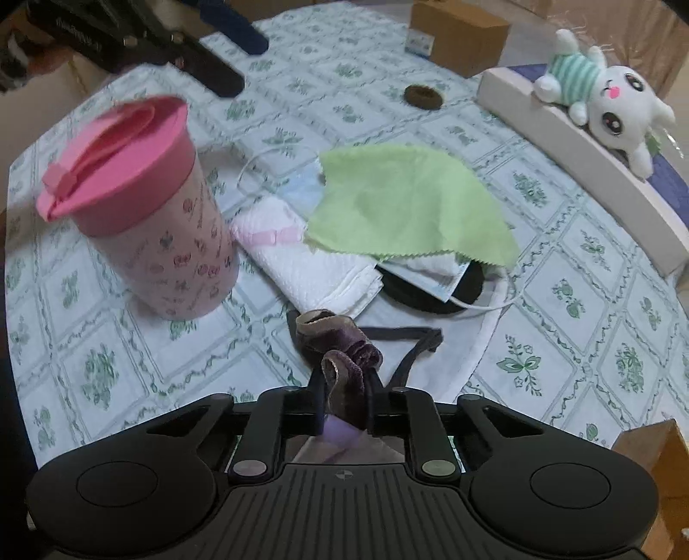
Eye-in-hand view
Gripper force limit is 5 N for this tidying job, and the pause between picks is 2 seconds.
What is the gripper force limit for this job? 5 N
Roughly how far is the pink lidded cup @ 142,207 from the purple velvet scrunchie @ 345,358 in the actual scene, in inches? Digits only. 4.5
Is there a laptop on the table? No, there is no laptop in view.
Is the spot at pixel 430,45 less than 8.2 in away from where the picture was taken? nope
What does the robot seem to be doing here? It seems to be picking up soft items from a cluttered table.
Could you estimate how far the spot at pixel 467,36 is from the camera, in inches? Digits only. 13.2
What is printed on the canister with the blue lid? The lid is pink; small pink and reddish pictures.
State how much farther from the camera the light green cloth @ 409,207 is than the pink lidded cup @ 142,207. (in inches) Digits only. 3.1
